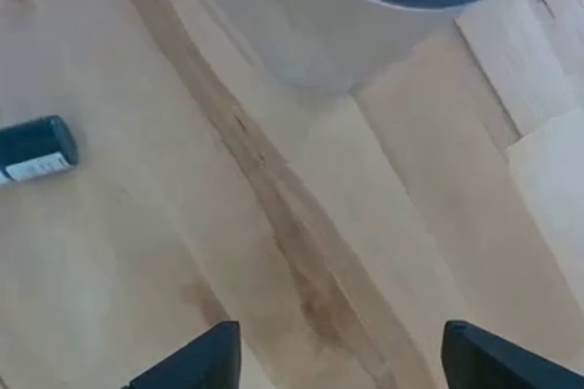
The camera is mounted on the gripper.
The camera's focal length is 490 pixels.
The remaining forward travel before the fingers are even with the dark bottle @ column 12, row 150 is 75 millimetres.
Seen from the hand camera, aiming at the dark bottle @ column 12, row 150 calls for a shift up.
With respect to the gripper tips, the lateral displacement of the dark bottle @ column 12, row 150 is 112 millimetres to the left.
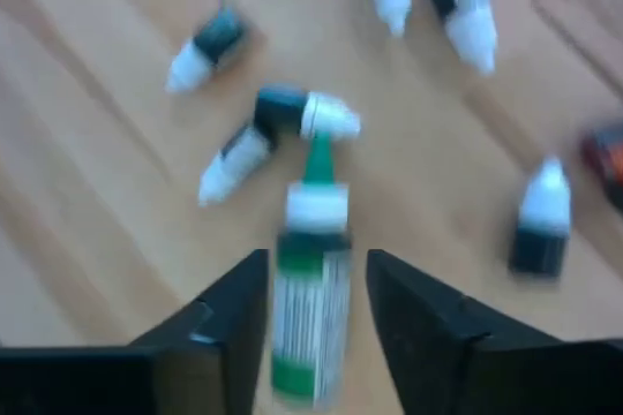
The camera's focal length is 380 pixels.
The remaining forward travel before the fingers are even with the green-and-white food coloring bottle @ column 309, row 311 is 38 millimetres.
Seen from the hand camera, aiming at the green-and-white food coloring bottle @ column 309, row 311 calls for a shift down.
With respect to the gripper tips, the lateral displacement of the green-and-white food coloring bottle @ column 309, row 311 is 3 millimetres to the left.
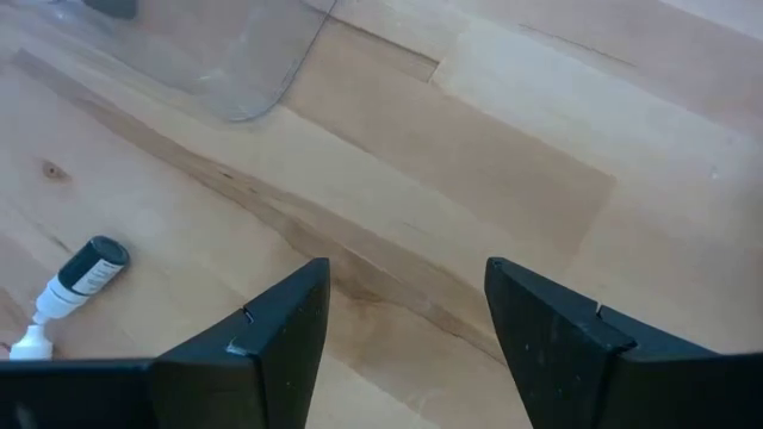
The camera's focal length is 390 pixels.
The remaining forward travel before the fingers are even with the stray dark-capped bottle @ column 74, row 284 is 58 millimetres.
Seen from the hand camera, aiming at the stray dark-capped bottle @ column 74, row 284 calls for a shift down.
With respect to the gripper tips, the lateral displacement of the stray dark-capped bottle @ column 74, row 284 is 151 millimetres to the left.
